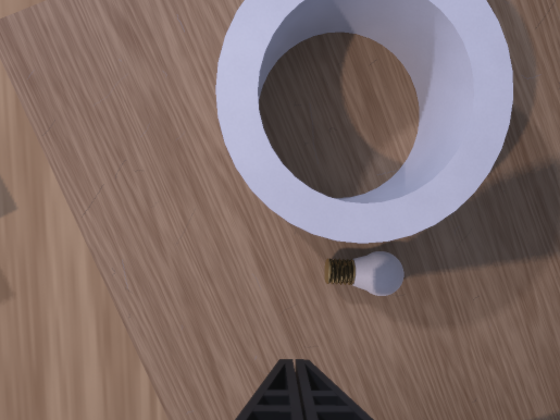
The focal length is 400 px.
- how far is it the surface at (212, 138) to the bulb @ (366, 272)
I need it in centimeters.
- Around 9.2cm.
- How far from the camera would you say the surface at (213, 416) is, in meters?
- Around 0.195m.
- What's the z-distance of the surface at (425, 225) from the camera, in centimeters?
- Around 14.5cm.
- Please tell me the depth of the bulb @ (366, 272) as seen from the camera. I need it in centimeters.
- Around 17.7cm.
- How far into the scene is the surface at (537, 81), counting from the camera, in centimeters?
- Around 19.3cm.
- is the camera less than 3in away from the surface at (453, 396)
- No.
